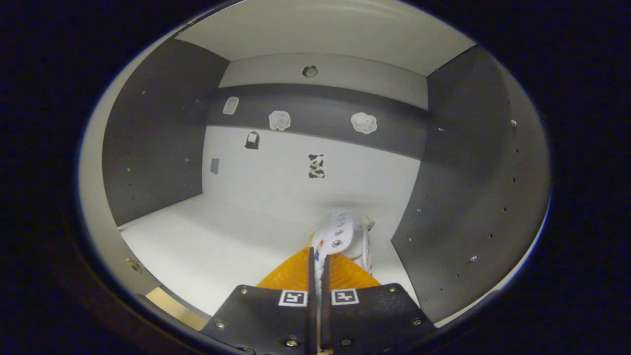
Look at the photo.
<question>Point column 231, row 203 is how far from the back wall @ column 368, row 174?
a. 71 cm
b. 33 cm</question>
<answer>b</answer>
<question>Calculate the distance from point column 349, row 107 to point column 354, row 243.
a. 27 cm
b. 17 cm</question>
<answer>a</answer>
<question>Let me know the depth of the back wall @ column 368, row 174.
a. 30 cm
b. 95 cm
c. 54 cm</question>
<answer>a</answer>
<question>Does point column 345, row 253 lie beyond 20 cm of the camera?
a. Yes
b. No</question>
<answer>b</answer>
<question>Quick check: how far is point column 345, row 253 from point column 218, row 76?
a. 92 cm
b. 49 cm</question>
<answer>b</answer>
